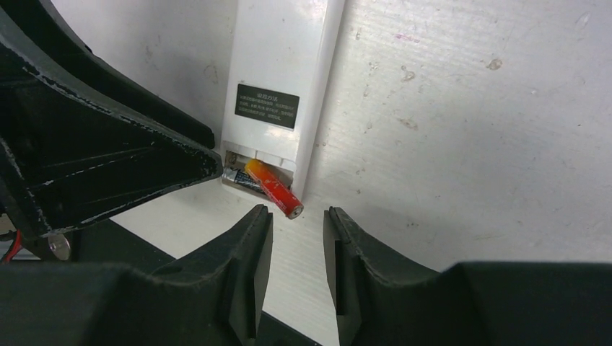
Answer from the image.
Query: So if the small black sticker located at 268,106 were to go to where the battery located at 277,191 is, what's that move in the camera's left/right, up/down and forward/back? Give it in cm.
Result: 0.4 right, 4.5 down, 0.3 forward
Query: Looking at the gripper camera image, is the small black sticker located at 268,106 narrower than 3 cm? (yes/no)
Result: Yes.
